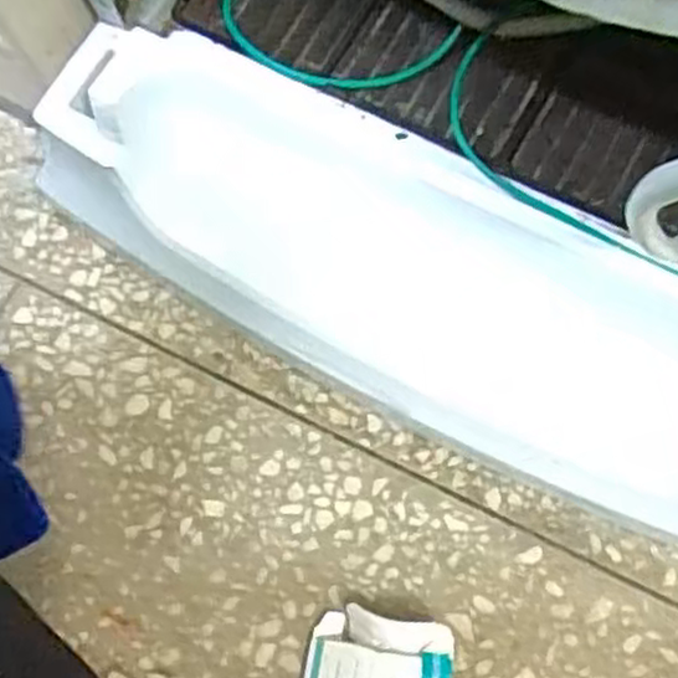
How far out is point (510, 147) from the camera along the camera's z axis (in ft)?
1.608

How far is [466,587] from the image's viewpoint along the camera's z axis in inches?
18.73

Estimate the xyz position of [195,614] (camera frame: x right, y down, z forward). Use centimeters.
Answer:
(-7.9, 15.2, 48.6)

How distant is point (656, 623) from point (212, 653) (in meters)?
0.243

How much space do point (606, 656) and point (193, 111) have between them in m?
0.355

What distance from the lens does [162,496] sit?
1.673ft

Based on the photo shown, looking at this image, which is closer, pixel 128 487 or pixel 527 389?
pixel 527 389

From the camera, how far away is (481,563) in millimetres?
478

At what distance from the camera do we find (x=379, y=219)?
0.442 metres

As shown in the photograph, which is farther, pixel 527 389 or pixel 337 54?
pixel 337 54

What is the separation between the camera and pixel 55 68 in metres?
0.510

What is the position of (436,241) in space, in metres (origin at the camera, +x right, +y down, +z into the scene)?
(0.048, -0.048, 0.436)

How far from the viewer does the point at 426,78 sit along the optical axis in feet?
1.651

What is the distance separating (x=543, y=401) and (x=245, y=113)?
0.676 feet

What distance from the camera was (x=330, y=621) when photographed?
472 mm

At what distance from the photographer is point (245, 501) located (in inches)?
19.85

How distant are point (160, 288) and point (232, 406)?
0.087 m

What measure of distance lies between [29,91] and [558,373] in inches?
13.58

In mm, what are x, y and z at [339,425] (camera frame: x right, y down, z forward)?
(1, 51, 513)

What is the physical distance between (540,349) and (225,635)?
0.232m
